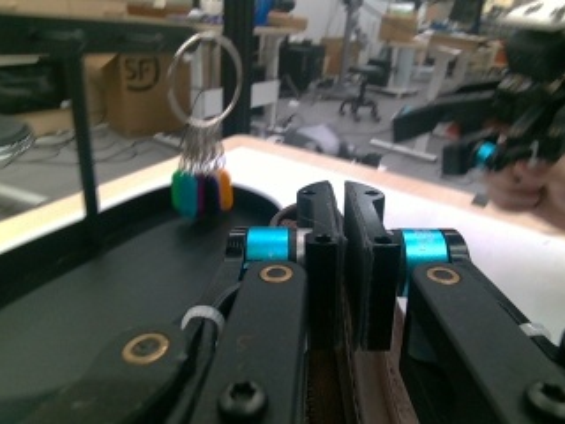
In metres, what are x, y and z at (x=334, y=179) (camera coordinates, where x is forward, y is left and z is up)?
(0.561, -0.077, 0.048)

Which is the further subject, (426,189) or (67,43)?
(426,189)

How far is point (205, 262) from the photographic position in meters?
0.354

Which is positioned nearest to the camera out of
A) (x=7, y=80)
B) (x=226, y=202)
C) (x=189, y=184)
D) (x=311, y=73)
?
(x=189, y=184)

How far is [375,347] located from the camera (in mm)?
89

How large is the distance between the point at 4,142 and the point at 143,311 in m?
0.868

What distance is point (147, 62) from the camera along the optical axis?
2.408m

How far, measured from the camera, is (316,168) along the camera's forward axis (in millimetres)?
593

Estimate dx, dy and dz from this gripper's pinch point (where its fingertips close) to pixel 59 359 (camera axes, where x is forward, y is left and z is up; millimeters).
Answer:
(140, 159, -87)

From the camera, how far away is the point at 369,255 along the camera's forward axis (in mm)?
83

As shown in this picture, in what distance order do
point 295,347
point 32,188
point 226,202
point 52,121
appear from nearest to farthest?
point 295,347 < point 226,202 < point 32,188 < point 52,121

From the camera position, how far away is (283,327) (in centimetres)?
6.0

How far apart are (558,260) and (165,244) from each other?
0.417 meters

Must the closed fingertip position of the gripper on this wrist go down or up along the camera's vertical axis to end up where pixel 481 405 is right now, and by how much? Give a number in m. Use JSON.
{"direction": "down", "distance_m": 0.018}

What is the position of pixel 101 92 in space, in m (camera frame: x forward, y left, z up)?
(2.596, 1.194, 0.790)

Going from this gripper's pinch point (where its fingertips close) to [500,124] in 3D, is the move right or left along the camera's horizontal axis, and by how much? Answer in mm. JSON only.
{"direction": "right", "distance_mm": 150}

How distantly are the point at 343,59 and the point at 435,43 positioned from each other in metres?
1.238

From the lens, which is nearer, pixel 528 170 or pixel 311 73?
pixel 528 170

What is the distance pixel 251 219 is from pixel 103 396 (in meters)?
0.374

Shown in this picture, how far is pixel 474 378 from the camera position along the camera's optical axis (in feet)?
0.163

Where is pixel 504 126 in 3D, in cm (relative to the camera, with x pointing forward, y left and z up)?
(28.0, -16.8, 6.5)

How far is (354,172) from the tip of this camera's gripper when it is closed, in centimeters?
49.5

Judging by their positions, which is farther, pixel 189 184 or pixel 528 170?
pixel 189 184

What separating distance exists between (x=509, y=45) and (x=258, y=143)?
1.503 ft

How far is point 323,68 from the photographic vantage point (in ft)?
12.254

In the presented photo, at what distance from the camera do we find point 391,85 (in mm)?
3965

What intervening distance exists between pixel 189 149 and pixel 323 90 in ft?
12.014
